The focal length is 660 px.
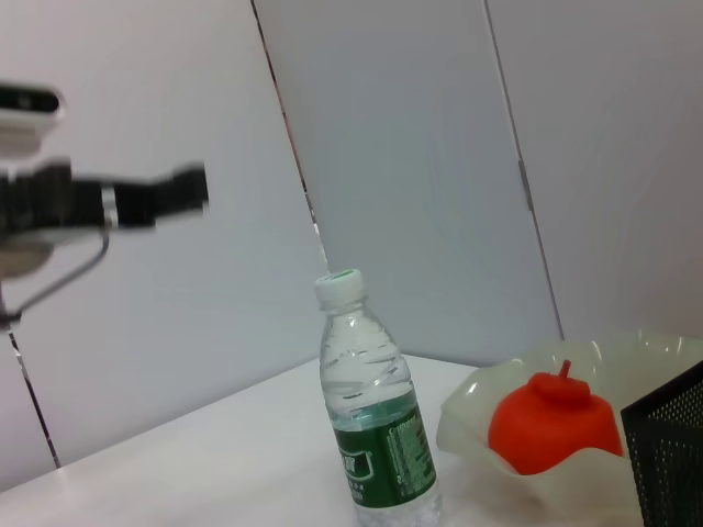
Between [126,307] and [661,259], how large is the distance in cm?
61.1

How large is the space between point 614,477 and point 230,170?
659 millimetres

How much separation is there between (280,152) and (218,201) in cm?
11.7

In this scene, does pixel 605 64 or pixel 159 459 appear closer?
pixel 605 64

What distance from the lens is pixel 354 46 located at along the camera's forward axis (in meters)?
0.756

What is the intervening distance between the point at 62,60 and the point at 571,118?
1.966 ft

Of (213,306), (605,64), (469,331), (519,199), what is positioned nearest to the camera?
(605,64)

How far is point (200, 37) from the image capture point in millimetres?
882

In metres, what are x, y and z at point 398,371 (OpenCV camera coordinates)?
(0.025, 0.069, 0.430)

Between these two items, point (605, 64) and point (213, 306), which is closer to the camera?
point (605, 64)

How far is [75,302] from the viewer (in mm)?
802

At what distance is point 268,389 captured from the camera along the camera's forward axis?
34.09 inches

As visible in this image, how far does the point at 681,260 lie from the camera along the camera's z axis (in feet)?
1.622

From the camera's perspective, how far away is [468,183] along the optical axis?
2.175 ft

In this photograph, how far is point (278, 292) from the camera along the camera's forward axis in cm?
92.8

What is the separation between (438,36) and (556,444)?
1.301 ft

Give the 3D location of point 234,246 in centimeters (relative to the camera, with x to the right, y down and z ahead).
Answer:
(-16.8, -2.5, 89.8)

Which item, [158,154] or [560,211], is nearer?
[560,211]

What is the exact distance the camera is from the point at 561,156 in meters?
0.557

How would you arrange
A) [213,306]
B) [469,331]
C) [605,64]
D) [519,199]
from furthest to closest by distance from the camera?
[213,306], [469,331], [519,199], [605,64]

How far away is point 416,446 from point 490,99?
1.082 ft

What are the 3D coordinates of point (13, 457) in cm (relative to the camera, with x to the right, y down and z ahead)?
(-39.5, 22.0, 76.8)

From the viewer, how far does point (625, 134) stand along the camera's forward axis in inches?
19.74
